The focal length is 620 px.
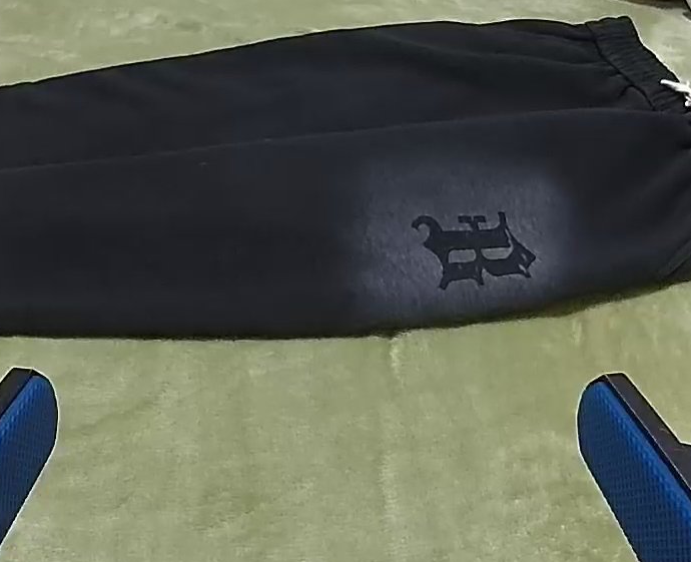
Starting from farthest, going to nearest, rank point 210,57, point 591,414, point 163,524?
1. point 210,57
2. point 163,524
3. point 591,414

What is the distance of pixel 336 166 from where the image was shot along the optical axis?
399 mm

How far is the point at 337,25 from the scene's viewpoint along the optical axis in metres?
0.61

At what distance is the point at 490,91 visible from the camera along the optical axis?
19.60 inches

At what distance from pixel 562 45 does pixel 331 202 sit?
0.32m

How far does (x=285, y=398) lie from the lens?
1.029 feet

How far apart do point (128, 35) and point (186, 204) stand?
0.35 m

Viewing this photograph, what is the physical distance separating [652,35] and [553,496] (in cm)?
57.8

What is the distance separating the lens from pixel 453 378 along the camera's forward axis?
321mm

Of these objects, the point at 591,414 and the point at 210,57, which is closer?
the point at 591,414

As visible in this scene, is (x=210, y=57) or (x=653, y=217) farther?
(x=210, y=57)

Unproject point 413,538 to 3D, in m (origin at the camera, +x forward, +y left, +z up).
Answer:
(0.262, -0.031, -0.117)

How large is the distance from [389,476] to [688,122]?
0.36 m

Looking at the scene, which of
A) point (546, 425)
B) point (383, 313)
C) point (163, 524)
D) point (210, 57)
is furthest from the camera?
point (210, 57)

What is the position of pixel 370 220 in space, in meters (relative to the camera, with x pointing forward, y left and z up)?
(0.372, -0.015, 0.036)

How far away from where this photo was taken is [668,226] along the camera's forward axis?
370 mm

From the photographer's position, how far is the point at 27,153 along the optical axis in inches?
18.08

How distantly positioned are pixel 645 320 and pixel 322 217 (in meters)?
0.21

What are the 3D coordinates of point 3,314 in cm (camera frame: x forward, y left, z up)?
(33.4, 20.6, -2.5)

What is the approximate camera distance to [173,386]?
12.47 inches

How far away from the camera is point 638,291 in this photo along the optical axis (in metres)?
0.36

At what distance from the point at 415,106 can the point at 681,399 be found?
307mm

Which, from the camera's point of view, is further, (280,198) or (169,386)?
(280,198)
